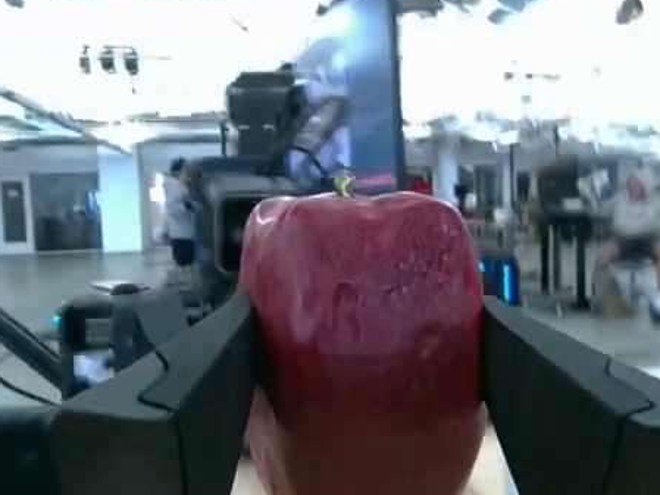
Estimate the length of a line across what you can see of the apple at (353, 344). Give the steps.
Real size ≈ 4.2 cm
Endpoints: (260, 347), (478, 341)
Size in the image = √((478 − 260)² + (347 − 341)²) = 218 px
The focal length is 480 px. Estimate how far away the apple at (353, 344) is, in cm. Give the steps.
Distance from the camera = focal length × real size ÷ size in the image = 480 × 4.2 ÷ 218 = 9.2 cm
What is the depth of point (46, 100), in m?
4.29
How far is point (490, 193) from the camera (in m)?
4.57
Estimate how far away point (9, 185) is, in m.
4.44
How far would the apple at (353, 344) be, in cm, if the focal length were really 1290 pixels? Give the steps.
Distance from the camera = focal length × real size ÷ size in the image = 1290 × 4.2 ÷ 218 = 24.9 cm
